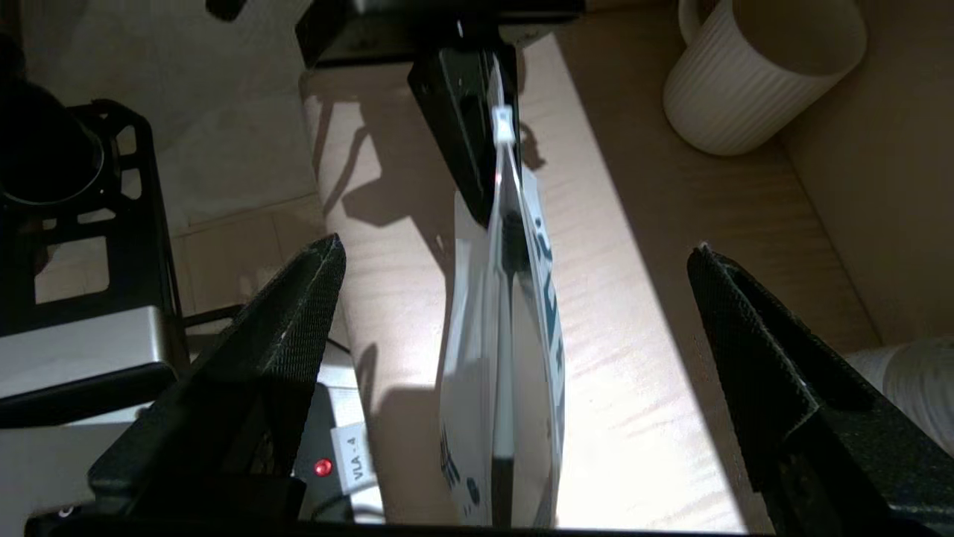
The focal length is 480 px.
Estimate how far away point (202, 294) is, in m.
1.111
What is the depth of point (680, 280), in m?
0.341
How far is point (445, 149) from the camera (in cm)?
19.5
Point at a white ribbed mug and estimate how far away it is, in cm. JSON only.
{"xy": [809, 34], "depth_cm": 32.6}
